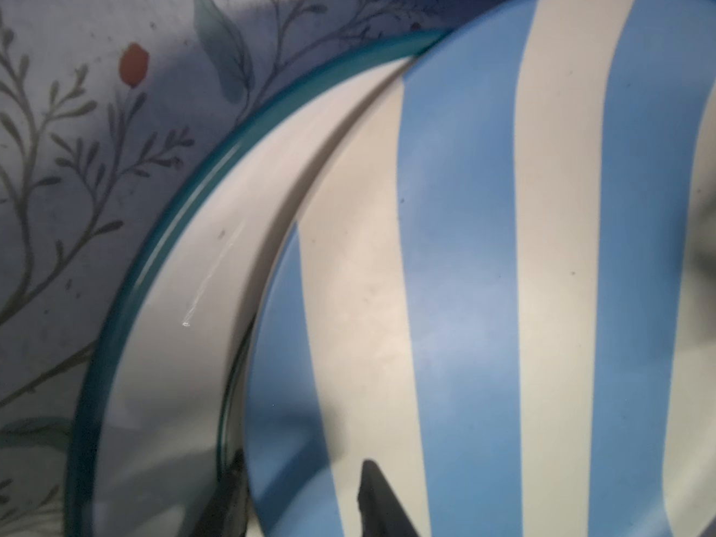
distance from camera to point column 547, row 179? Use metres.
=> approx. 0.110 metres
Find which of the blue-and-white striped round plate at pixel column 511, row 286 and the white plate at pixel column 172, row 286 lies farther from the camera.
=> the blue-and-white striped round plate
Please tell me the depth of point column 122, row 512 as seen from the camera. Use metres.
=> approx. 0.065 metres
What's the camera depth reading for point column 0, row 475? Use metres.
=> approx. 0.079 metres
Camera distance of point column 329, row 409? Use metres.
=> approx. 0.097 metres
